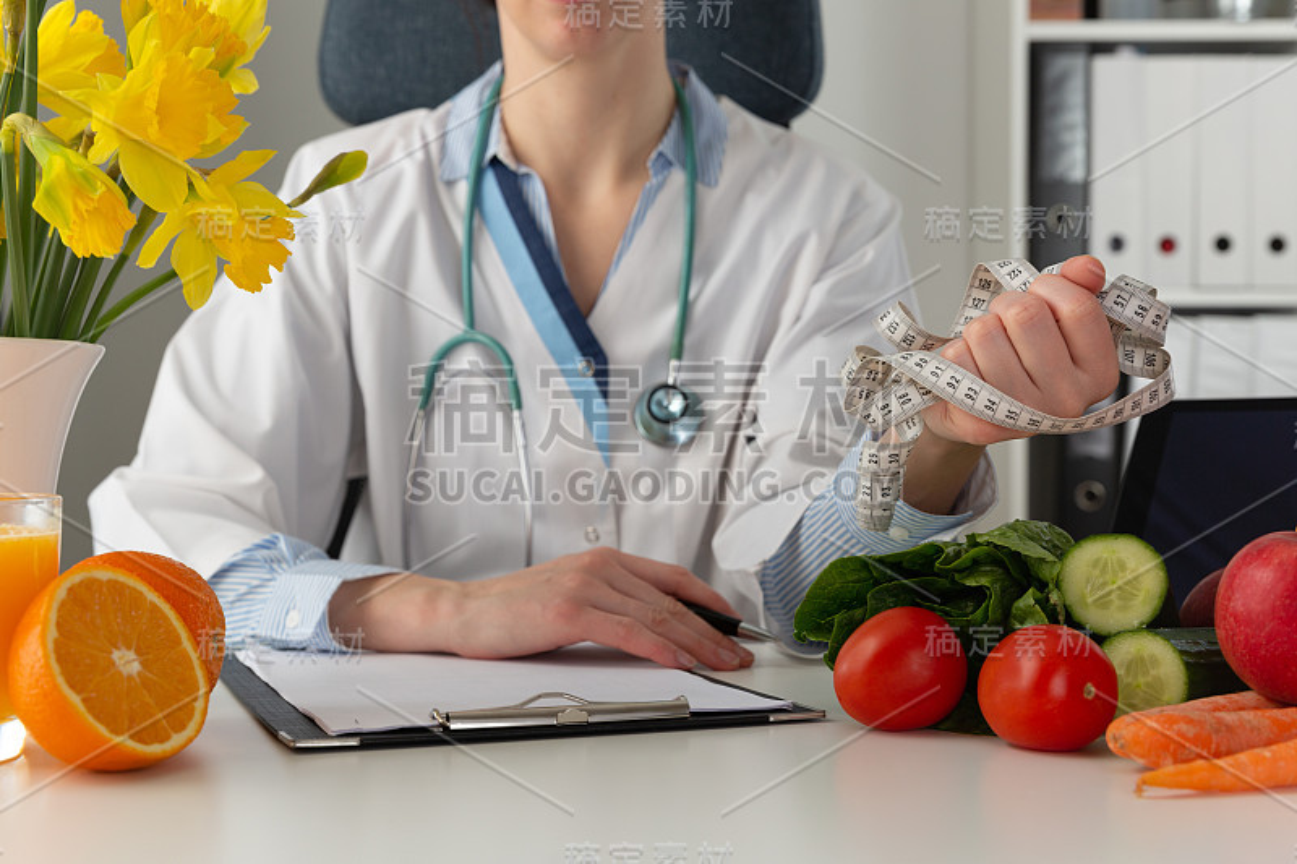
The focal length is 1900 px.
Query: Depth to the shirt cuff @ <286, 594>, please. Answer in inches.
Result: 48.2
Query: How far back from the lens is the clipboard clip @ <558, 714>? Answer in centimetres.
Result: 94.4
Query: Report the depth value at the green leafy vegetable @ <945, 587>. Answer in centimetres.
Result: 96.1
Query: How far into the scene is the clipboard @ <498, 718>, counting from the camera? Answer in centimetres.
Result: 94.0
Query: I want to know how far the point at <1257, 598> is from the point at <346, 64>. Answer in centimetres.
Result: 110.6
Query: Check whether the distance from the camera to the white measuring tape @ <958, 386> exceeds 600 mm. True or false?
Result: True
